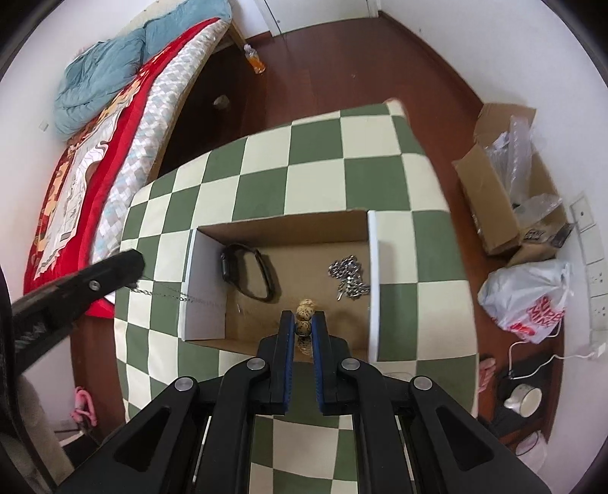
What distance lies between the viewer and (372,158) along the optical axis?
26.2 centimetres

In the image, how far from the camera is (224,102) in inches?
41.83

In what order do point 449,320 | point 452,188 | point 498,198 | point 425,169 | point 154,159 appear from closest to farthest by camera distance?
1. point 449,320
2. point 425,169
3. point 498,198
4. point 154,159
5. point 452,188

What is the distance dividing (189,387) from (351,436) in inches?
8.38

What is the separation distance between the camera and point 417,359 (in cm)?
19.5

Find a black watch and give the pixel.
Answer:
[247, 274]

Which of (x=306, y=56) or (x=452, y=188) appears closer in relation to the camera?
(x=452, y=188)

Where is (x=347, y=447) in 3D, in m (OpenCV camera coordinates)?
(0.048, 0.202, 0.188)

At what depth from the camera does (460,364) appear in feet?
0.59

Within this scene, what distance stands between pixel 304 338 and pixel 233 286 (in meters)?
0.17

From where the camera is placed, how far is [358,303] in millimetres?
226

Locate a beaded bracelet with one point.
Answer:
(306, 307)

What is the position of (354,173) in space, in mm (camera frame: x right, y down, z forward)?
(62, -102, 264)

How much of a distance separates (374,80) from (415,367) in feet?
3.89

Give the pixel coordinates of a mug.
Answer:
(526,397)

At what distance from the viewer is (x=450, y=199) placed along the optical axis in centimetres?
63.2

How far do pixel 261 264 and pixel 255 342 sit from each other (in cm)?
8.8

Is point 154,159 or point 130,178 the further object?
point 154,159

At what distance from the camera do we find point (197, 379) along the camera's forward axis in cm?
25.6

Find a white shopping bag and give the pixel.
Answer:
(532, 300)

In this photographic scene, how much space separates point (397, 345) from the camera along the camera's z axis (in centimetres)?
20.5

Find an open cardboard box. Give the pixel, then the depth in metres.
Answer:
(201,289), 0.228 metres
